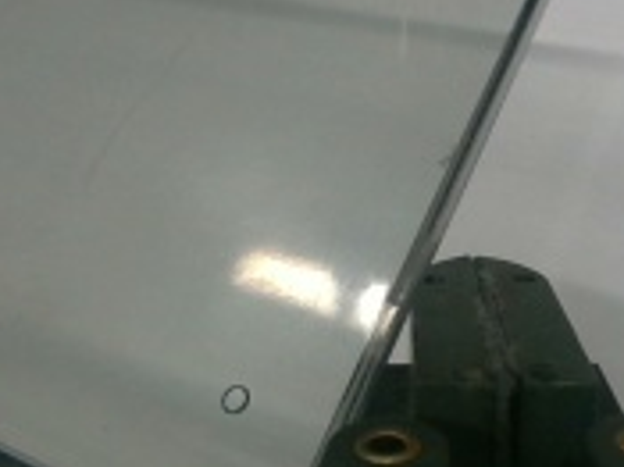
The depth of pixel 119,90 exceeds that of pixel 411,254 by 4.9 cm.
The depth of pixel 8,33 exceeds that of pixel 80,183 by 3.8 cm.
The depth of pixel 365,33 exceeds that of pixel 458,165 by 2.6 cm.
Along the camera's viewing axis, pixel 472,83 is 14.9 cm out.
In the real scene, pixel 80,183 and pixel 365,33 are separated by 6.8 cm, point to point.
